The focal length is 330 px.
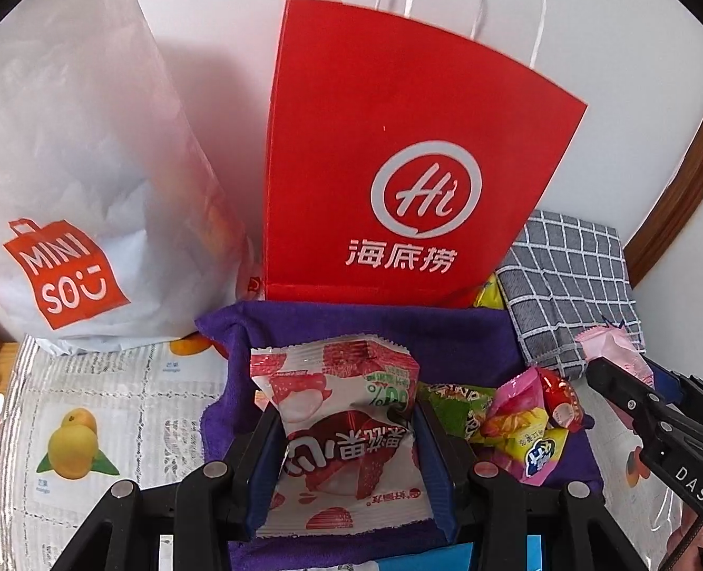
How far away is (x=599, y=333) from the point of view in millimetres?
150

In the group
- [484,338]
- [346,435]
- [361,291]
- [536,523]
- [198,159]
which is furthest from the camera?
[484,338]

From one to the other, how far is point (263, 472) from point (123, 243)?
0.16 metres

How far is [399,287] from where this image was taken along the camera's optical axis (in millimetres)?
293

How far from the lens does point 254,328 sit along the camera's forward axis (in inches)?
9.99

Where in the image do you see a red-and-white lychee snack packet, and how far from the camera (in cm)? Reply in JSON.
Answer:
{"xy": [342, 433], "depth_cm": 9.1}

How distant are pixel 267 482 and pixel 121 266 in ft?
0.56

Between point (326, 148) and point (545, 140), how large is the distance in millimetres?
164

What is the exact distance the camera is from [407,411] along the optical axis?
4.05 inches

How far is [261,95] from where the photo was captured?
0.24 m

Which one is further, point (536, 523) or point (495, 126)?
point (495, 126)

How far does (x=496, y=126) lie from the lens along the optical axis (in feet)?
0.61

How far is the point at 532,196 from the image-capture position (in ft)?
0.77

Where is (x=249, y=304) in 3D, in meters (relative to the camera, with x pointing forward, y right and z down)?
(0.262, -0.085, 0.015)

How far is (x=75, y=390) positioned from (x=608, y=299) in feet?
2.25

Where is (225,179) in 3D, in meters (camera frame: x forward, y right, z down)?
(0.297, -0.125, -0.109)

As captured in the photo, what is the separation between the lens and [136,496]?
56 mm

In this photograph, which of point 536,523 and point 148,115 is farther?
point 148,115
